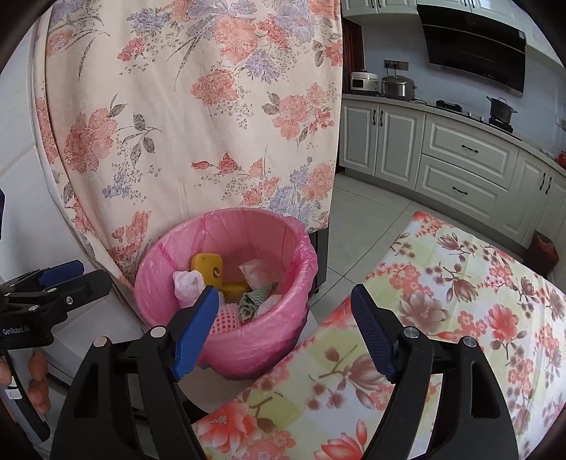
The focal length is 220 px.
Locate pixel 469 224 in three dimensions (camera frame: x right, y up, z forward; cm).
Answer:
(140.6, 7.1, 120.8)

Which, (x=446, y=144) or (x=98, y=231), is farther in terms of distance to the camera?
(x=446, y=144)

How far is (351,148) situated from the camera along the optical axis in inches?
69.41

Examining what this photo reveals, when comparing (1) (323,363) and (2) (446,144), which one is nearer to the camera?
(1) (323,363)

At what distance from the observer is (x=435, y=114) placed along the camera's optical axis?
1.06 m

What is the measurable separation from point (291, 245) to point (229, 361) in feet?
0.58

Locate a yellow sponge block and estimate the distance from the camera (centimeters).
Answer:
[207,266], 35.7 centimeters

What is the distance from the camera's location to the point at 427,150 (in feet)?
4.08

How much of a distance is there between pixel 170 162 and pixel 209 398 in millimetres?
427

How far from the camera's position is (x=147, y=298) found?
23.9 cm

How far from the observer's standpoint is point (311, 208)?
64.6 cm

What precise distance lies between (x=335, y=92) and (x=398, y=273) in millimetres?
485

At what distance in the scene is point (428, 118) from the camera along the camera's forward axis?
1.11 m

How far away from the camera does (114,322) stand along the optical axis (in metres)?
0.32

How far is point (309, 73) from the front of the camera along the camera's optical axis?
425 mm

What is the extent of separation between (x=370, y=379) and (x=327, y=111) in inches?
23.40

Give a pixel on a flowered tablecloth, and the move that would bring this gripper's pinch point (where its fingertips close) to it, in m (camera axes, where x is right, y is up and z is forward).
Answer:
(442,318), offset (0.219, -0.082, 0.099)

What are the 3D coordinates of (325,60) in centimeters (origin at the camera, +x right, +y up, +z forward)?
(10.8, 45.6, 43.2)

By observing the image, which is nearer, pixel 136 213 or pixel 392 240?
pixel 136 213
